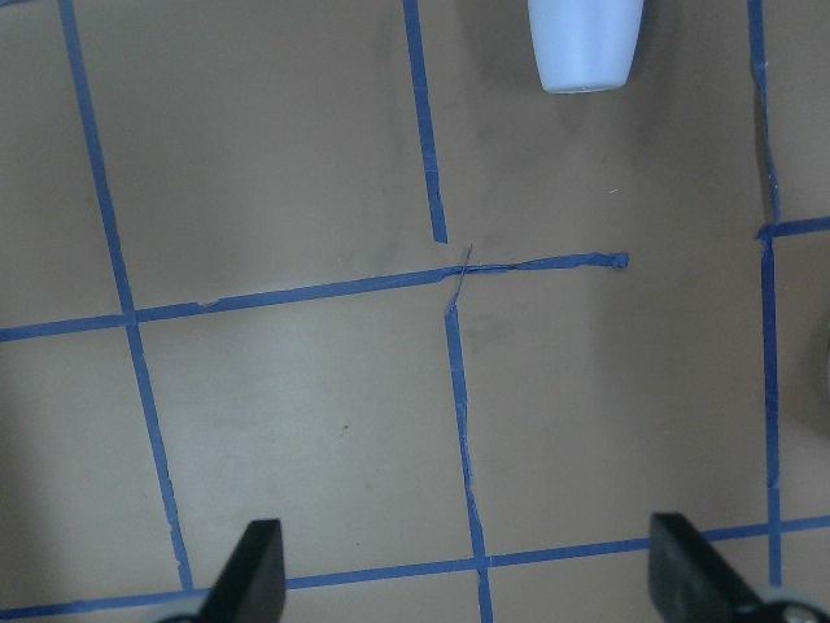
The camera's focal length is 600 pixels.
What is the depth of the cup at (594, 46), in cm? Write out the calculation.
True size ~ 6.2 cm
Edge pixels: (533, 46), (636, 46)
Size in the image = 636 - 533 = 103 px
Distance from the camera = focal length * true size / size in the image = 600 * 6.2 / 103 = 36.1 cm
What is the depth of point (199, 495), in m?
0.484
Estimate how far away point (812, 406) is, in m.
0.461
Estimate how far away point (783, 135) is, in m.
0.426
